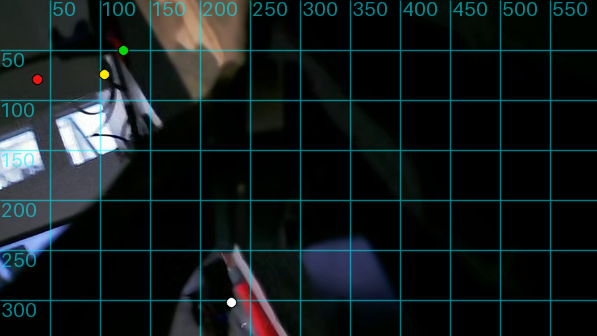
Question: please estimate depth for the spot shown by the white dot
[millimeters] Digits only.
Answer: 618

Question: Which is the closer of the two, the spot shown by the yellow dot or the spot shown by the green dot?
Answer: spot shown by the green dot

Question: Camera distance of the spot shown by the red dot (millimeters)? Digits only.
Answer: 714

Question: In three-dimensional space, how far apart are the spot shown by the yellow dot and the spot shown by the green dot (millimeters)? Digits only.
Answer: 200

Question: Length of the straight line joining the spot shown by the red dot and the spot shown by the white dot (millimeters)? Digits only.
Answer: 503

